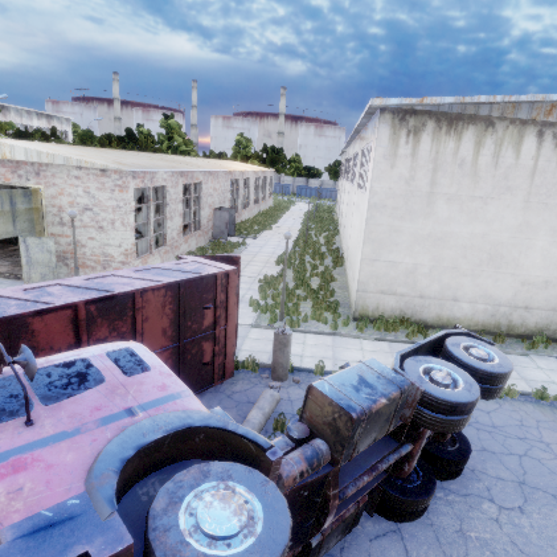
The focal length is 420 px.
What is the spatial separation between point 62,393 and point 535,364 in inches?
563

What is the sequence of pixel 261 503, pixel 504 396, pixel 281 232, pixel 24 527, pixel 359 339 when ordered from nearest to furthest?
1. pixel 24 527
2. pixel 261 503
3. pixel 504 396
4. pixel 359 339
5. pixel 281 232

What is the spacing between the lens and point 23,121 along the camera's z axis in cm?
6102

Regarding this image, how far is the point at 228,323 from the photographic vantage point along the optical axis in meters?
11.1

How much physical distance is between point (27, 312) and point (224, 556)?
5.37m

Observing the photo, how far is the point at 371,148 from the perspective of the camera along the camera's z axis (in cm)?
1759

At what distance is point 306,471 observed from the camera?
489cm

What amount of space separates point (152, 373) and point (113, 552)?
2266mm

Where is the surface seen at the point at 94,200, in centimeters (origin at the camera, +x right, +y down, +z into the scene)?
(-751, -316, 1819)

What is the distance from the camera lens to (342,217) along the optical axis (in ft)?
127

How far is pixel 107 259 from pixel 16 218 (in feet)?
11.6

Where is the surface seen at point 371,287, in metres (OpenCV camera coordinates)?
(3.68, 0.40, 16.45)

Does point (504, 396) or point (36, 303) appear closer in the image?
point (36, 303)

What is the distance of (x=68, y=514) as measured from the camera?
3.42m

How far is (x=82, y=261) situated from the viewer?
1891cm

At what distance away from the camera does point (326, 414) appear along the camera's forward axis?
534 centimetres

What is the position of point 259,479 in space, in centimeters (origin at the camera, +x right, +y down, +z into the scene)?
(-18, 201, 413)

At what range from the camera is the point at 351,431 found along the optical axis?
16.5ft

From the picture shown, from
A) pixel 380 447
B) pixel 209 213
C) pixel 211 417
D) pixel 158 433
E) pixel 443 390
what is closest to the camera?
pixel 158 433

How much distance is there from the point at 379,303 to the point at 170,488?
44.9 ft

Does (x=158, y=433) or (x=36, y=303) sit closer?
(x=158, y=433)

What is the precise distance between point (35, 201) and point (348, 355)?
14.1 metres

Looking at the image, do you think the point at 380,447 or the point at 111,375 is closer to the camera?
the point at 111,375
